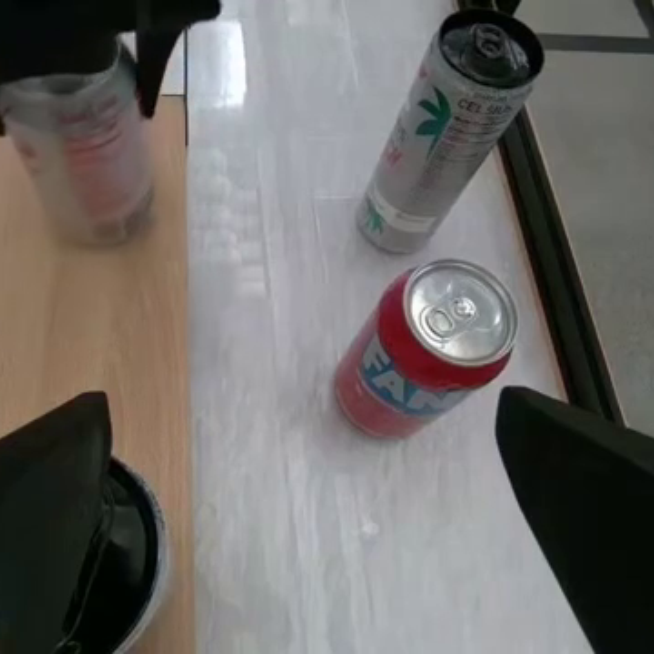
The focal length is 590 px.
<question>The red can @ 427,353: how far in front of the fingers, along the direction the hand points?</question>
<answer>5.7 inches.</answer>
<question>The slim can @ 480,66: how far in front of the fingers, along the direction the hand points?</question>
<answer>8.7 inches.</answer>
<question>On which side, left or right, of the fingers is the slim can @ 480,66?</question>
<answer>Right.</answer>
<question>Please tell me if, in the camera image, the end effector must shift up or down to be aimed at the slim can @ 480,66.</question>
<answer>Up.</answer>
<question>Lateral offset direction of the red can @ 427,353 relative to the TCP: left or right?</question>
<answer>Right.</answer>
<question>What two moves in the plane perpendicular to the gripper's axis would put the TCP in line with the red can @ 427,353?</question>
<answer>Right by 2.7 inches / down by 1.9 inches.</answer>
